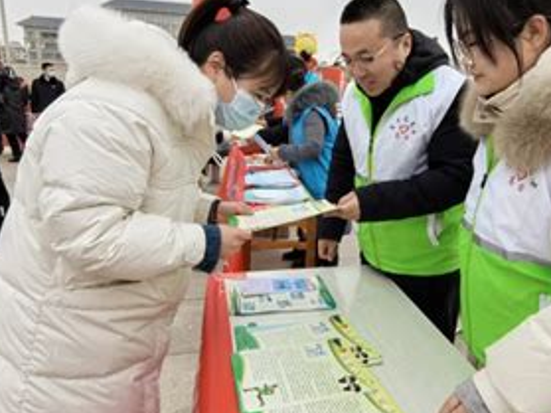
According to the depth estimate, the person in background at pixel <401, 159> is 138.4 cm from the camera.
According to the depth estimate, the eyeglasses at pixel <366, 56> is 137.0 cm from the camera.
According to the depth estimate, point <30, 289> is 98.3 cm from the camera.
